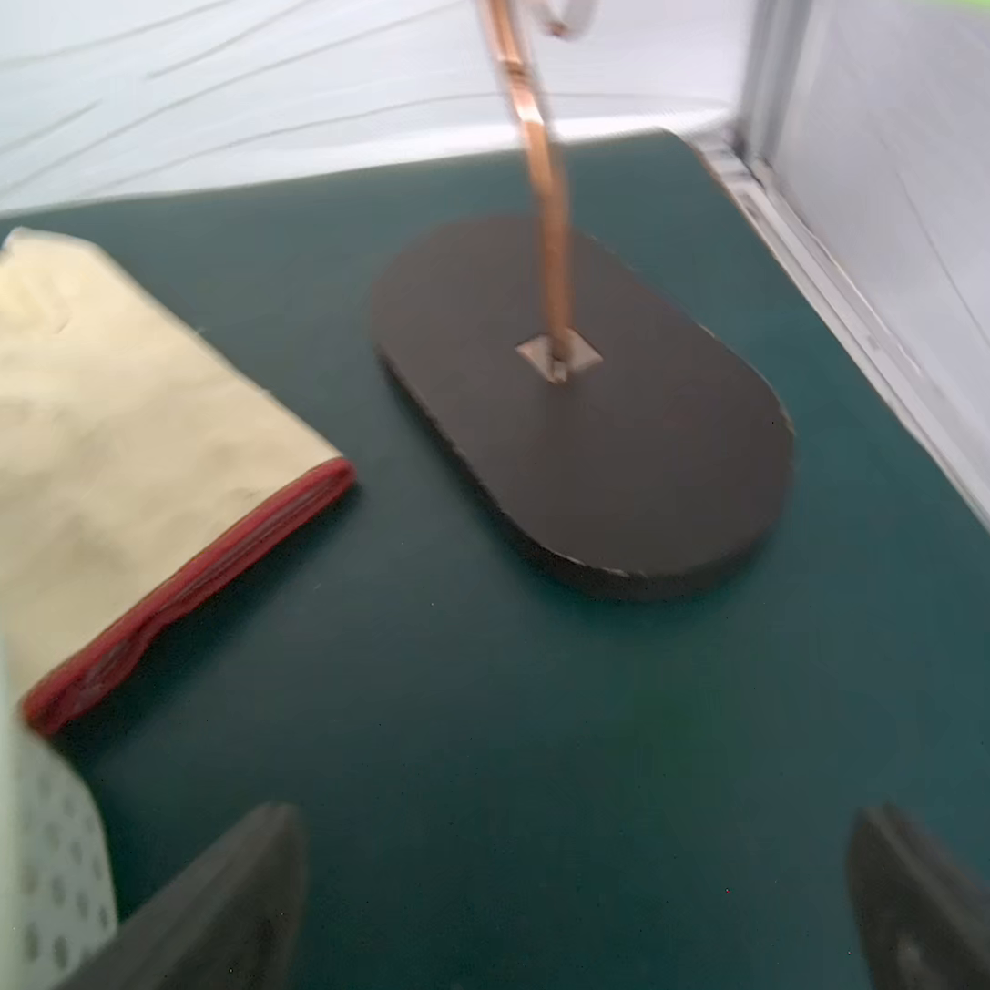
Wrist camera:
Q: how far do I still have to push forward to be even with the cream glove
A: 17.9 cm.
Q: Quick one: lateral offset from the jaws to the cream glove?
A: Left by 23.6 cm.
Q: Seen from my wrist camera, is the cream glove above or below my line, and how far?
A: Up by 0.5 cm.
